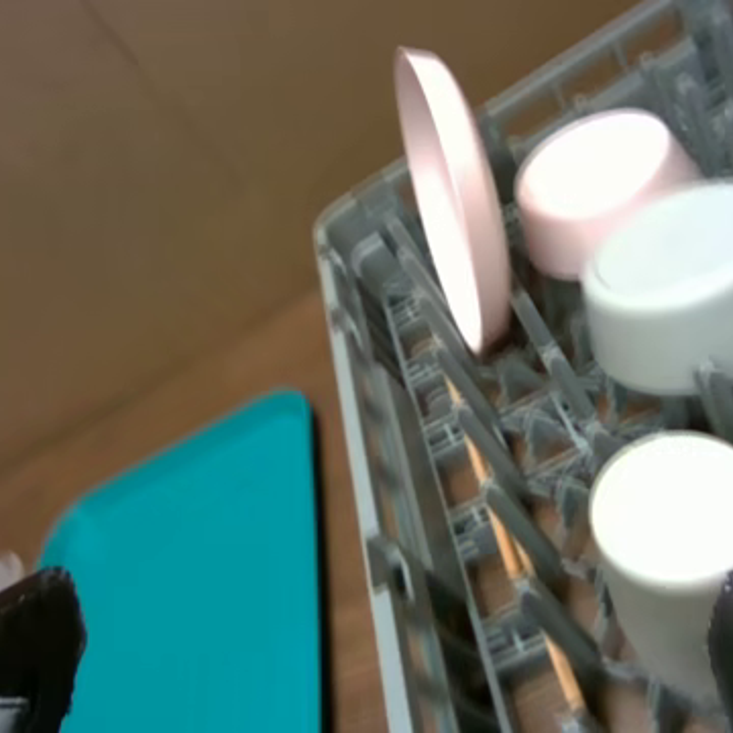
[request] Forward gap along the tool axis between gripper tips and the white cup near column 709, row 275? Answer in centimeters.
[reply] Approx. 20.5 centimeters
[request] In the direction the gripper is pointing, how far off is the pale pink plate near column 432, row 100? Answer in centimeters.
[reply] Approx. 28.2 centimeters
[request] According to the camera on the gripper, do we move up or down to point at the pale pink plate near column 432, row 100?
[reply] Up
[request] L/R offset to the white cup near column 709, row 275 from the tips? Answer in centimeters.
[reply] Right 13.6 centimeters
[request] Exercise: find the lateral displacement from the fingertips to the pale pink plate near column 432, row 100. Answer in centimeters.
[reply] Right 1.8 centimeters
